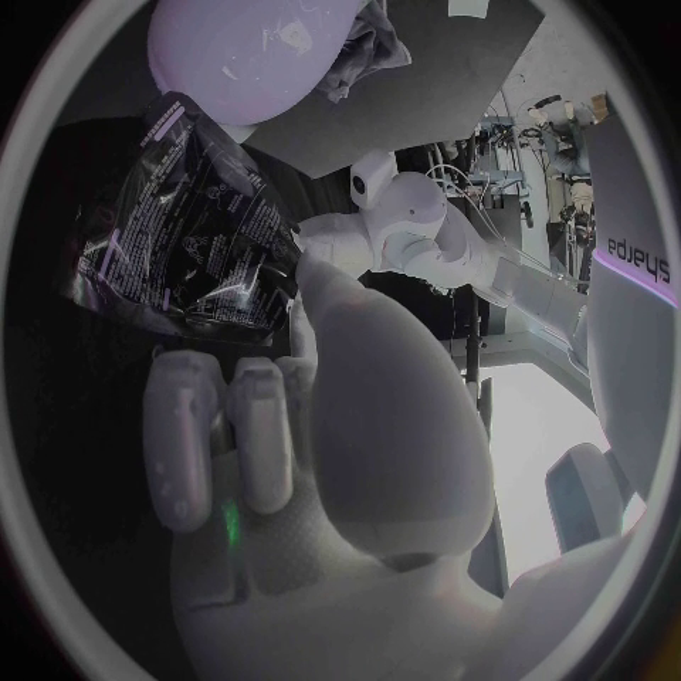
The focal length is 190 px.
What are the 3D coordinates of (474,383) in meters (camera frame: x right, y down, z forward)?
(0.436, 0.110, 0.503)

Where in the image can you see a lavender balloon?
[256, 48]

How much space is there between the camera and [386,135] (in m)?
0.420

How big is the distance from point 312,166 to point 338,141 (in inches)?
5.69

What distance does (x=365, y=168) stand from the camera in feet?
0.636

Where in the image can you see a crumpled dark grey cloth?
(362, 58)

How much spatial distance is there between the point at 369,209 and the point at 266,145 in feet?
1.133

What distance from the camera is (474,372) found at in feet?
1.723

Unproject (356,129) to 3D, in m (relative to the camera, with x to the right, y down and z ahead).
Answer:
(0.054, -0.443, 0.384)

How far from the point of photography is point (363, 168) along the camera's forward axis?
0.637ft

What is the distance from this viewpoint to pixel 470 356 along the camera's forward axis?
55.8 cm

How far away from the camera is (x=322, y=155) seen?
0.482 m

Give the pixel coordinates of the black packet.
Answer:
(192,234)

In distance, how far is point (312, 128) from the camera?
0.349 meters

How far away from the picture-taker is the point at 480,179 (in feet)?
2.907
